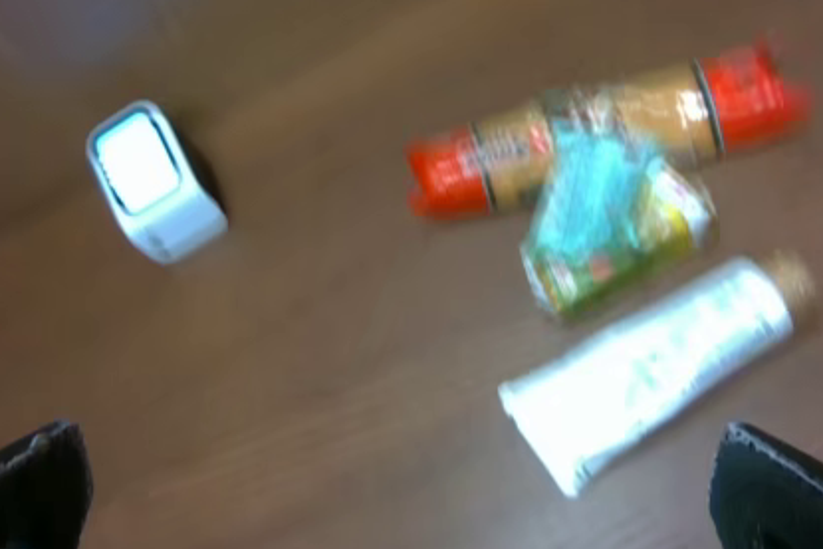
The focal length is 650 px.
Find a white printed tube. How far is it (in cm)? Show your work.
Position in the image: (603, 395)
Endpoints: (532, 444), (796, 258)
Size in the image = sqrt((796 - 532)**2 + (444 - 258)**2) = 323 px
Real size ~ 22.6 cm
Depth = focal length * real size / size in the image = 650 * 22.6 / 323 = 45.5 cm
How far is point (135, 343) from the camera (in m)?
0.632
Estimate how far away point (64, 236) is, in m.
0.743
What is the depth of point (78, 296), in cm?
69.1
